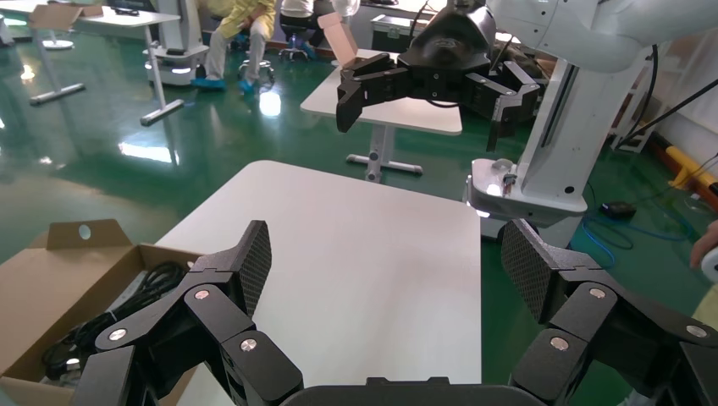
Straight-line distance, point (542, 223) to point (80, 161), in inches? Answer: 111 in
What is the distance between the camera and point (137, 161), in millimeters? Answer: 2451 mm
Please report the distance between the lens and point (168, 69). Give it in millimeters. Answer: 3669 mm
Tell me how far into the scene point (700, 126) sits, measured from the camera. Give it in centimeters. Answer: 298 cm
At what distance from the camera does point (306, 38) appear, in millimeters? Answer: 4598 mm
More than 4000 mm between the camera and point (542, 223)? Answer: no
